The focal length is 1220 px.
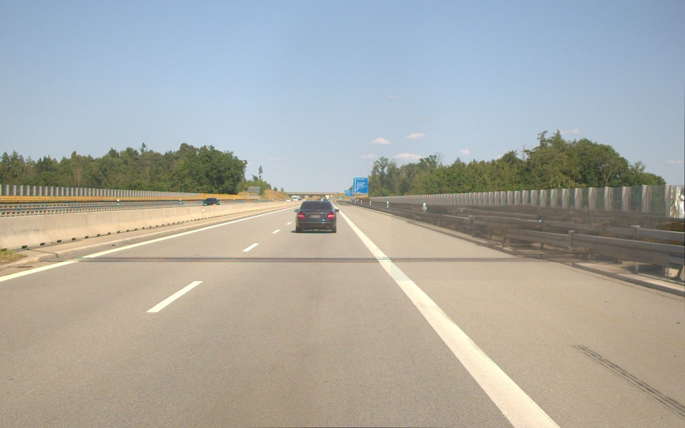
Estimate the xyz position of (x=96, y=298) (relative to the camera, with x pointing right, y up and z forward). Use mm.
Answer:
(-3659, -1322, 18358)

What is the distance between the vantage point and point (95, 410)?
8.71 metres

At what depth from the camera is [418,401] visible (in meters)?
9.30

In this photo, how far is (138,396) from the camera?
9419mm

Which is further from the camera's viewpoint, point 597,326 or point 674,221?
point 674,221

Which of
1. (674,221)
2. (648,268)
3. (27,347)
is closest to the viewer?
(27,347)

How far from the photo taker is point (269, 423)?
324 inches

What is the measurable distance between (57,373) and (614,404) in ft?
15.5

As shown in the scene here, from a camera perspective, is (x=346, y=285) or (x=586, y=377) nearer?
(x=586, y=377)

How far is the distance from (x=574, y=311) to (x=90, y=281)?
366 inches

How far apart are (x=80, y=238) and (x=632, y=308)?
75.1 ft

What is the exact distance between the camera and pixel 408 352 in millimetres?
12180

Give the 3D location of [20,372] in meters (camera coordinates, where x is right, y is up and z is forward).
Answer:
(-2.78, -1.41, 10.64)

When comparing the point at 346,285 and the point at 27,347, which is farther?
the point at 346,285

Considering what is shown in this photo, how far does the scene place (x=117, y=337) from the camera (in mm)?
13198

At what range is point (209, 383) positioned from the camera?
33.0 feet

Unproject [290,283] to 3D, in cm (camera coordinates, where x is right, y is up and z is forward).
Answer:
(-86, -127, 2124)

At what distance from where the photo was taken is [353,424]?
8269mm

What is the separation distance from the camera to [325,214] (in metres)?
50.2

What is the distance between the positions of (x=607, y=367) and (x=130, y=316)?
680 centimetres

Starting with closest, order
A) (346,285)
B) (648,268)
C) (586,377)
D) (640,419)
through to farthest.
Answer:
(640,419), (586,377), (346,285), (648,268)

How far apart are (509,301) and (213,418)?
9.94 metres

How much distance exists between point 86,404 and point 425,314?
7517 millimetres
